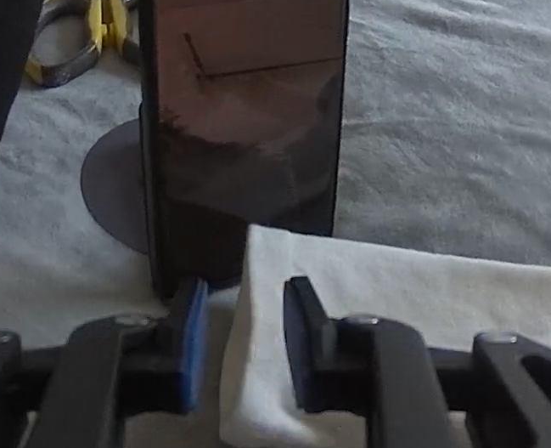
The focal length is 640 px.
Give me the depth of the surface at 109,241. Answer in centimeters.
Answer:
The camera is 24.3 centimeters from the surface at 109,241.
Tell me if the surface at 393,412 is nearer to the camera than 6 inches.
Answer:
Yes
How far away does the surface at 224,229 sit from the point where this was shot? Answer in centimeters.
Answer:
About 22.8 centimeters from the camera.
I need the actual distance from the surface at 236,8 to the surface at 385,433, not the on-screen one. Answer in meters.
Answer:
0.153 meters
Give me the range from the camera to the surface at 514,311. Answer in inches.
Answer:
Estimated at 9.3 inches.
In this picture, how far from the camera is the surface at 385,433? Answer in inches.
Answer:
2.9 inches from the camera.
